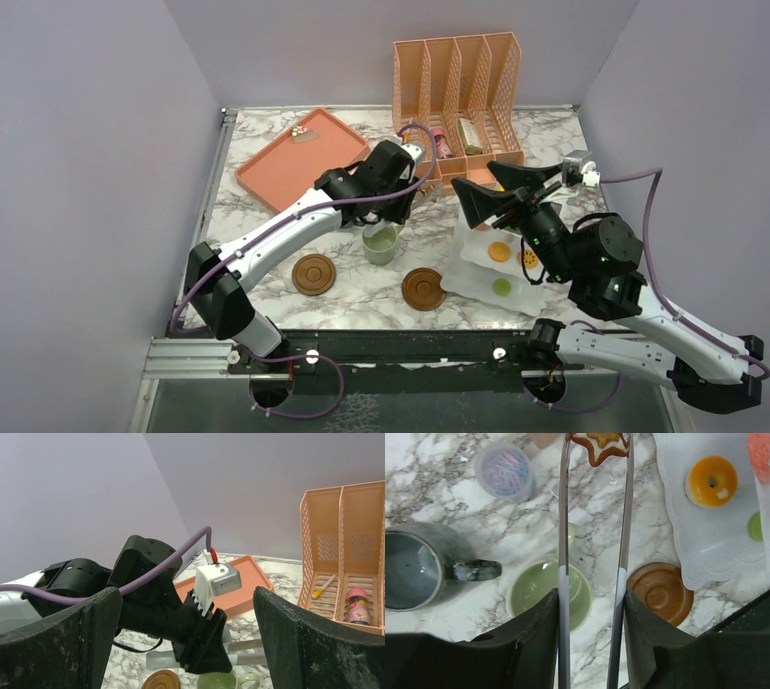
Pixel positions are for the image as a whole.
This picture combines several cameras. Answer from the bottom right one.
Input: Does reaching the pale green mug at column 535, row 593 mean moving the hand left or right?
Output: Left
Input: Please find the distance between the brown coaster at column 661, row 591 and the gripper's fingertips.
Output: 21.9 centimeters
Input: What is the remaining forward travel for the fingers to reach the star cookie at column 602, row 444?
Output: 7.1 centimeters
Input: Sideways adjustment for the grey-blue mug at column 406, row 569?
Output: Left by 22.3 centimeters
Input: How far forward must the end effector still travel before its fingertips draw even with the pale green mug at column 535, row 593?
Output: 7.9 centimeters
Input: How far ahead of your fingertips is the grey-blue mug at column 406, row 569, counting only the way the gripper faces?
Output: 8.8 centimeters
